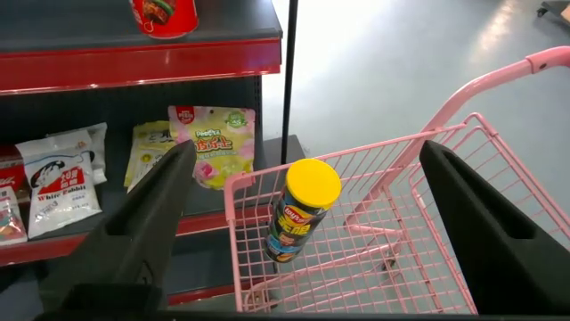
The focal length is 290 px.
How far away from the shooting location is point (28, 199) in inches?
24.47

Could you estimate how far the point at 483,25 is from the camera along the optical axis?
2135 mm

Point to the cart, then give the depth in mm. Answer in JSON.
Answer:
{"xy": [525, 66], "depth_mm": 470}

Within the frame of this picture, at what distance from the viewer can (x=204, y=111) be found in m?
0.57

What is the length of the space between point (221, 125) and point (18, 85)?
1.046 feet

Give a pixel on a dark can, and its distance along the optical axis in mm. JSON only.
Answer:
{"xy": [298, 218], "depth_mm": 374}

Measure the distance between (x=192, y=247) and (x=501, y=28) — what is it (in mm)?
2556

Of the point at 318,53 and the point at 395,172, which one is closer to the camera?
the point at 395,172

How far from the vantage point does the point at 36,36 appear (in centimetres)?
30.4

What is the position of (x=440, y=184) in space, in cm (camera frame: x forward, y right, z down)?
(11.1, 6.0, 0.8)

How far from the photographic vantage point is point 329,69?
176.5 centimetres

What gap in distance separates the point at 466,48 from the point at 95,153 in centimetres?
223.9

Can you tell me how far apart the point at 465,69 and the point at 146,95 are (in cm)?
191.4

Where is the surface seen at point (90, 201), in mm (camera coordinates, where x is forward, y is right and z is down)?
(627, -418, 81)

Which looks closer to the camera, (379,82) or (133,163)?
(133,163)

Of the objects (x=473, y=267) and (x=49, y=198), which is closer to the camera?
(x=473, y=267)

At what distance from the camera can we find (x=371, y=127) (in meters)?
1.54

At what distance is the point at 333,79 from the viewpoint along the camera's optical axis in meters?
1.72

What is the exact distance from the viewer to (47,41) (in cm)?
29.7
